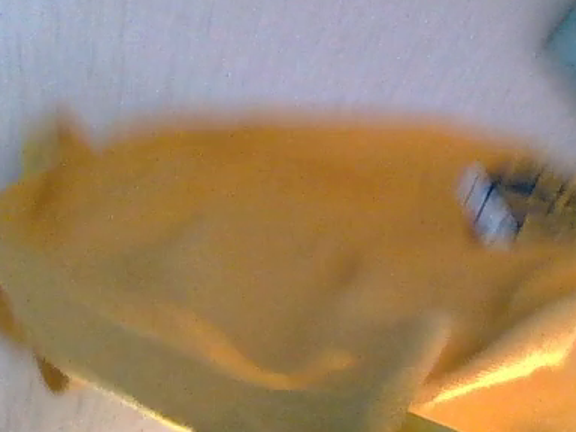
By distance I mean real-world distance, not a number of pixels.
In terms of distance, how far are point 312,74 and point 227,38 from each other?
0.07 meters

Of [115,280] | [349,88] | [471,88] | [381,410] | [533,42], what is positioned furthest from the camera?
[533,42]

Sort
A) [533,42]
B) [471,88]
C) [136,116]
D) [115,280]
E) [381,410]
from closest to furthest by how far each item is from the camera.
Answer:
[381,410] → [115,280] → [136,116] → [471,88] → [533,42]

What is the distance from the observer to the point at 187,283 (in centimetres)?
29.9

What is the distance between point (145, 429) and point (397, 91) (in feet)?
1.00

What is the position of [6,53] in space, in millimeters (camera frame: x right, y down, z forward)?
(-159, -92, 352)

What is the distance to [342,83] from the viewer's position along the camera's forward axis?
1.453 ft

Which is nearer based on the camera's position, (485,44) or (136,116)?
(136,116)

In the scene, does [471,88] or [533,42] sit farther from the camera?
[533,42]

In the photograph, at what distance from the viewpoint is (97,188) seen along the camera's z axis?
0.34m

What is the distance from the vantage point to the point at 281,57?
428 mm

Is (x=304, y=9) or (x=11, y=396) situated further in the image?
(x=304, y=9)

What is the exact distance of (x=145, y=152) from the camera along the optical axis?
35.3 centimetres

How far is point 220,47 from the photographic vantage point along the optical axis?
409 millimetres

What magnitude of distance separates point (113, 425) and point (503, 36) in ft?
1.52

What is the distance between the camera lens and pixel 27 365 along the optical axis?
31.1 cm

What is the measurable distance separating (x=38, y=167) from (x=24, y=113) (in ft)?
0.11

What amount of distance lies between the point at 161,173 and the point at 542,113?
1.212ft

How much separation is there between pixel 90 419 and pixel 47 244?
0.304 feet

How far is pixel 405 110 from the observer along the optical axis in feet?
1.51

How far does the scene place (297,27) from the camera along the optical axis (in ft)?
1.45

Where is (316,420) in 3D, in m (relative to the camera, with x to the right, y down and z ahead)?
(0.004, 0.029, 0.083)

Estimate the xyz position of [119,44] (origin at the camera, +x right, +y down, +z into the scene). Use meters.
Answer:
(-0.104, -0.107, 0.381)
